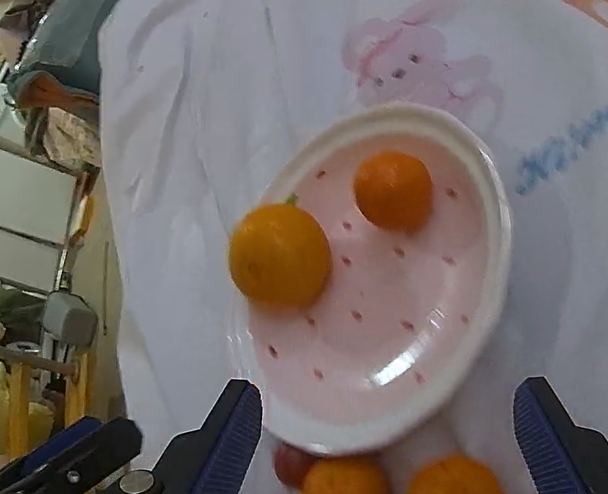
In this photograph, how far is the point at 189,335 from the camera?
13.75 inches

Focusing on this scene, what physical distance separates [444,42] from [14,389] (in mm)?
1744

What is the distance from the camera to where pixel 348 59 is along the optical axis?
34.3 cm

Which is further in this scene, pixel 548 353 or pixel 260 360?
pixel 260 360

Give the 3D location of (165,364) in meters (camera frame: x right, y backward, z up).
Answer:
(-0.108, -0.347, -0.087)

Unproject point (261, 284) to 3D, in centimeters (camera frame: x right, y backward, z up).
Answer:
(-2.5, -27.6, -2.2)

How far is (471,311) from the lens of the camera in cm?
20.8

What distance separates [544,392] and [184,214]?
0.358 m

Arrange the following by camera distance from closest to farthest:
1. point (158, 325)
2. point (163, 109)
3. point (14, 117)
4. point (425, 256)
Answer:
1. point (425, 256)
2. point (158, 325)
3. point (163, 109)
4. point (14, 117)

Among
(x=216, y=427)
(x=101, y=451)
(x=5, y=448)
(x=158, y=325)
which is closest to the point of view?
(x=216, y=427)

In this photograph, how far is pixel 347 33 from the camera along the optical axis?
0.355 metres

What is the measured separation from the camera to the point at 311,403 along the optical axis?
0.853 feet

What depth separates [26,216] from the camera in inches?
92.18

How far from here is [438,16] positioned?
0.939 feet

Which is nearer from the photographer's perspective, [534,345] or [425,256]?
[534,345]

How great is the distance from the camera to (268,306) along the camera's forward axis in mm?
314

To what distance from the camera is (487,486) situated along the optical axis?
0.169 meters

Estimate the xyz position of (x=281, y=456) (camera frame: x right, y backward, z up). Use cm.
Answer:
(-1.5, -24.5, -11.4)

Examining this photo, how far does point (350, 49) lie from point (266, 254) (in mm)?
182

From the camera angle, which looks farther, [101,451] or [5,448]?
[5,448]

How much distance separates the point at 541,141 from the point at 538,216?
0.040 m

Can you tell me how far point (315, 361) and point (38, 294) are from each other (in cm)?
240.4

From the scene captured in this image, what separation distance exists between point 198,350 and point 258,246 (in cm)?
11.3
